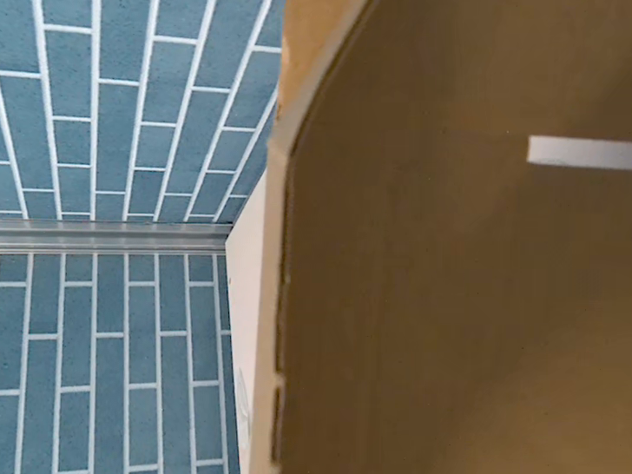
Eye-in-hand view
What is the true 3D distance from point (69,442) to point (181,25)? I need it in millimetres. 490mm.
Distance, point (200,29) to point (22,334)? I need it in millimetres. 458mm.
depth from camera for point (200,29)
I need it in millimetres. 455mm.
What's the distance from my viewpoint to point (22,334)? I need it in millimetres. 701mm.
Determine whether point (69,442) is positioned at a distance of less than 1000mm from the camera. Yes.
